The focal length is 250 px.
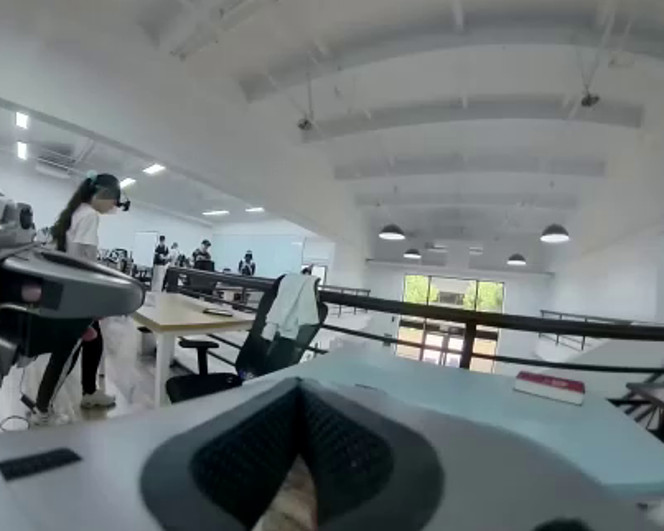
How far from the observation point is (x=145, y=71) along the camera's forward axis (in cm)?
176.4

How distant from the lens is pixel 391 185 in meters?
5.418

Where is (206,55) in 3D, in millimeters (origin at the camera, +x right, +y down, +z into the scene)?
(-1430, -2501, 2176)

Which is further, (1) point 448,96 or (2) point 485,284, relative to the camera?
(2) point 485,284

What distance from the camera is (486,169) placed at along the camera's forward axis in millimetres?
4225

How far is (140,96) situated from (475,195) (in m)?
6.177

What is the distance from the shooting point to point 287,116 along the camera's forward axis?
3.418 metres

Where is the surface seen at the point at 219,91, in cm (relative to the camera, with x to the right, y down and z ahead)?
(-140.1, -224.5, 259.8)

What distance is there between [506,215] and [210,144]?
6438 millimetres

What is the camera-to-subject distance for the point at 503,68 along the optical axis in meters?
2.263

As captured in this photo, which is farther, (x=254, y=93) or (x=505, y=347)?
(x=505, y=347)

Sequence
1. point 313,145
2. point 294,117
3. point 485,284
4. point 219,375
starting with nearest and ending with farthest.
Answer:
point 219,375, point 294,117, point 313,145, point 485,284

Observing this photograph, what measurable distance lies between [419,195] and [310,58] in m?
4.021

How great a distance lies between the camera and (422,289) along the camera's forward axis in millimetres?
6313

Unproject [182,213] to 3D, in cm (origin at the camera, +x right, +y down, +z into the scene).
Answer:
(-366.2, -127.7, 538.9)

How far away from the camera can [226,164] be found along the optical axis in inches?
113.64

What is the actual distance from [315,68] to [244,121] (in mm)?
1205

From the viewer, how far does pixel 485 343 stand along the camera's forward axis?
5.273m

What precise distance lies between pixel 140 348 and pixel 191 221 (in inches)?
159.72

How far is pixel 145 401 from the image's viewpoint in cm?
147.2

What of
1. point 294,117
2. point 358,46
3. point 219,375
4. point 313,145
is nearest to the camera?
point 219,375

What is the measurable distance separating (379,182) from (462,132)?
2.066 metres

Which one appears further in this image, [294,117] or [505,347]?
[505,347]
